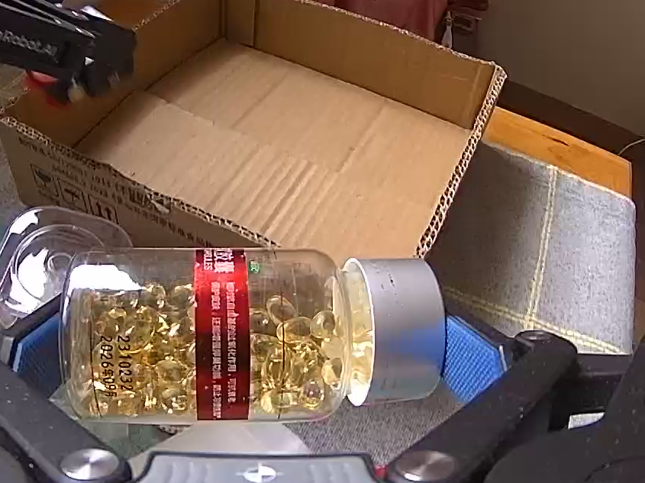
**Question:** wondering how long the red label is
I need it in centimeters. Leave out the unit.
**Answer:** 3.7

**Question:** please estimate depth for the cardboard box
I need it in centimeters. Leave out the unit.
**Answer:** 43.2

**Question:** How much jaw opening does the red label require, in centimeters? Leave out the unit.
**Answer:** 1.1

